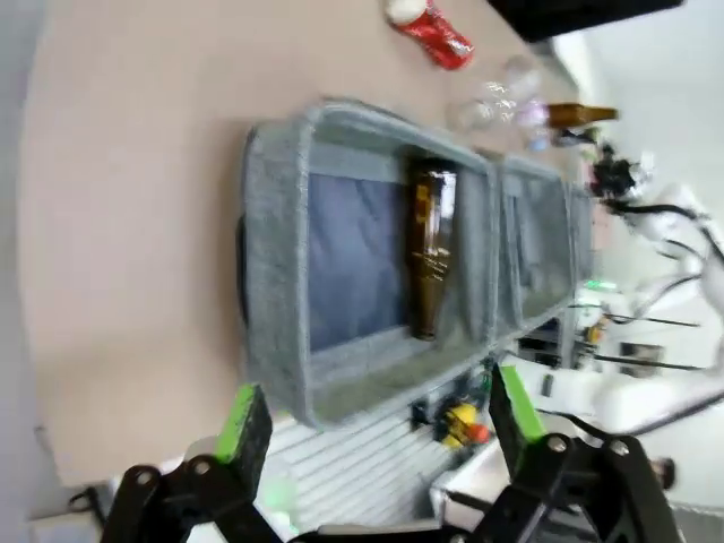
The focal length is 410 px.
[INFO] farther one between the spot at (622, 299) and the red can near (430, 27): The spot at (622, 299).
[INFO] range to the spot at (525, 45): 75.8cm.
[INFO] the red can near (430, 27) ↔ the spot at (212, 398) distance: 44.1cm.
[INFO] Euclidean the spot at (310, 342)–the spot at (699, 350): 306.0cm.
